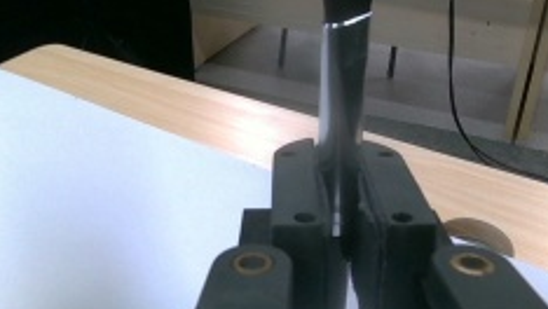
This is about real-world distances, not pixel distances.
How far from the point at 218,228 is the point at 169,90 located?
231mm

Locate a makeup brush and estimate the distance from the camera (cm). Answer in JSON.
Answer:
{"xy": [340, 47], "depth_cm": 8.4}

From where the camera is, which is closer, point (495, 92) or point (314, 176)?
point (314, 176)

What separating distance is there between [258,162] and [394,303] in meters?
0.326

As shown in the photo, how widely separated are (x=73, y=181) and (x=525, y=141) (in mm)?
1455

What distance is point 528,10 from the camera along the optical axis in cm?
124.6

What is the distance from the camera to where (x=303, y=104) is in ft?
5.783

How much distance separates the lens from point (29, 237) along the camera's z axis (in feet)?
1.067

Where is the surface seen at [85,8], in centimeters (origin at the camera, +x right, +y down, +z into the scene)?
(-46.5, -36.2, 126.6)

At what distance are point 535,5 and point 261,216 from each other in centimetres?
136.8

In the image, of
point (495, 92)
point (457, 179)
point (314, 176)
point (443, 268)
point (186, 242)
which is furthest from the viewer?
point (495, 92)

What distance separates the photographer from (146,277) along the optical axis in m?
0.292

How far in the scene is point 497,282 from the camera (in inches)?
2.53

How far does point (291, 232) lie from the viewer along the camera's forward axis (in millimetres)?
77

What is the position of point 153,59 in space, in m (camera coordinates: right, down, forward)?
(-0.336, -0.266, 1.431)

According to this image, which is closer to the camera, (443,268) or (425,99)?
(443,268)

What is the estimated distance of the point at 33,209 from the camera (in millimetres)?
347

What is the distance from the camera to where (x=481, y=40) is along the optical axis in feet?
4.427
